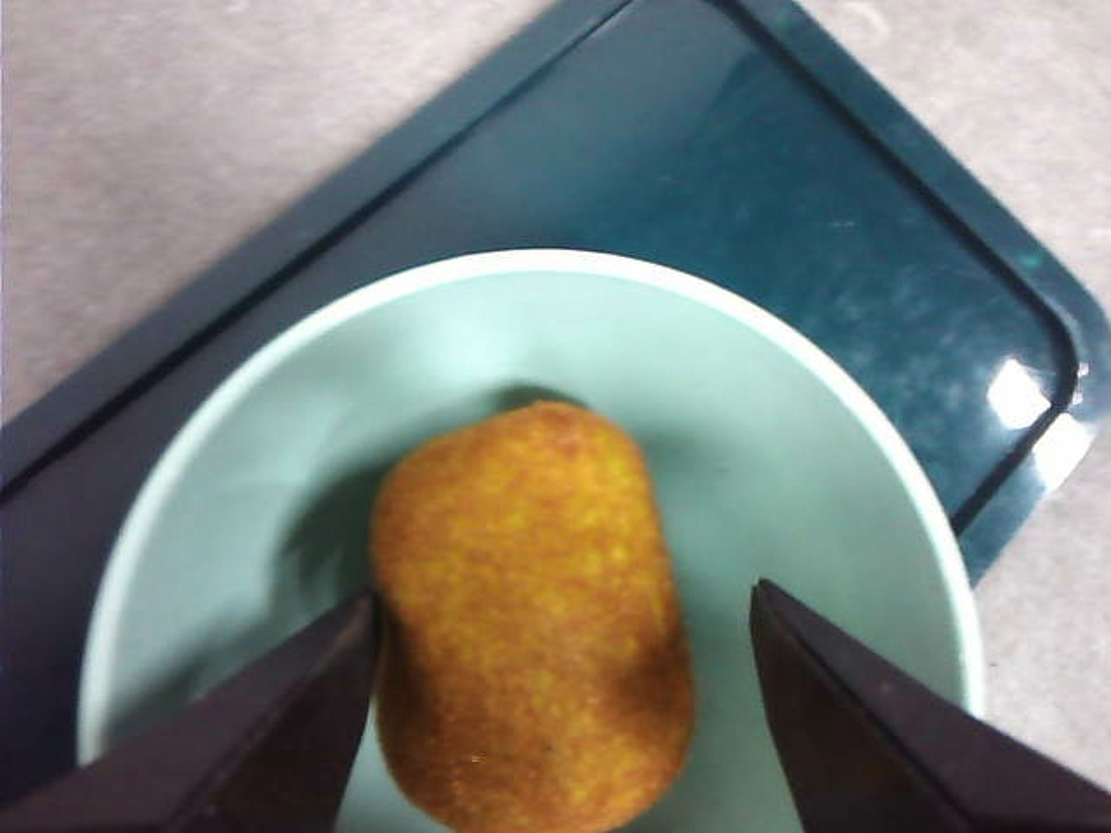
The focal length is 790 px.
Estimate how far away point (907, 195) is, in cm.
19.9
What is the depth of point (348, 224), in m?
0.177
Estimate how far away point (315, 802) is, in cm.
9.9
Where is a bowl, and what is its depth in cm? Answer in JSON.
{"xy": [573, 264], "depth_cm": 12.5}
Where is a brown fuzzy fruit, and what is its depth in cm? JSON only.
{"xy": [530, 608], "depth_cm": 11.7}
